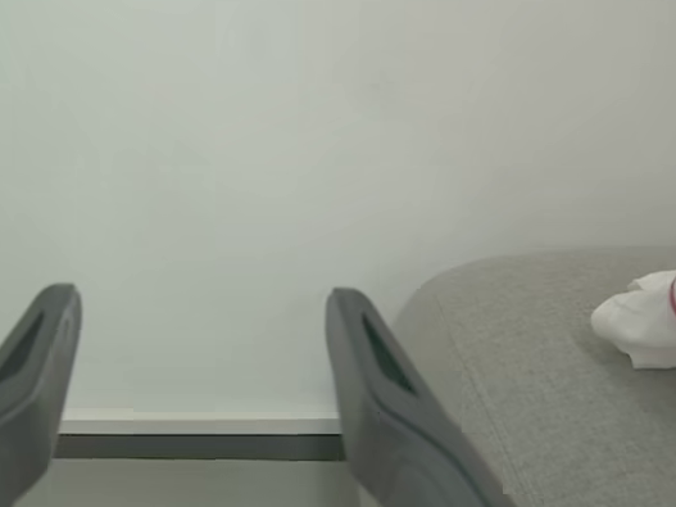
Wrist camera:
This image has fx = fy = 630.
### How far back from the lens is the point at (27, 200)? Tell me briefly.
Maybe 577 mm.

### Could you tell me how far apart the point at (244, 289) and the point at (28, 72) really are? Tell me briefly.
~296 mm

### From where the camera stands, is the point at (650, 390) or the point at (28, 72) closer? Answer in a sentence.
That would be the point at (650, 390).

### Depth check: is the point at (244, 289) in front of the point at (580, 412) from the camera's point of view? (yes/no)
no

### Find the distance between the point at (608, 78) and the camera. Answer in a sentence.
That's 591 mm.

